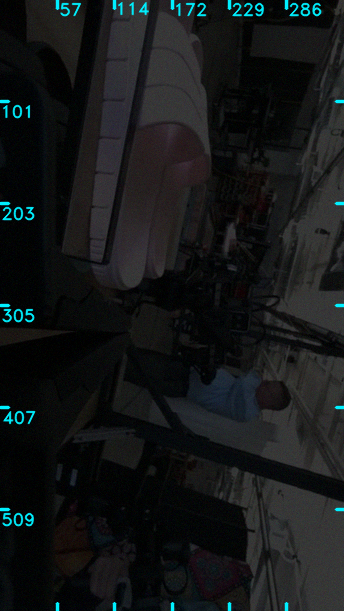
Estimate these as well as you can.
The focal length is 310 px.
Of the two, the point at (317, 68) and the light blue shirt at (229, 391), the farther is the point at (317, 68).
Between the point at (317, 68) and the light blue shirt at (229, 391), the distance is 5.37 meters.
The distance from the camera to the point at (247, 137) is 4.93 meters.
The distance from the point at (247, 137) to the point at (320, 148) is 1.15 meters.
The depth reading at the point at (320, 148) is 4.80 meters.
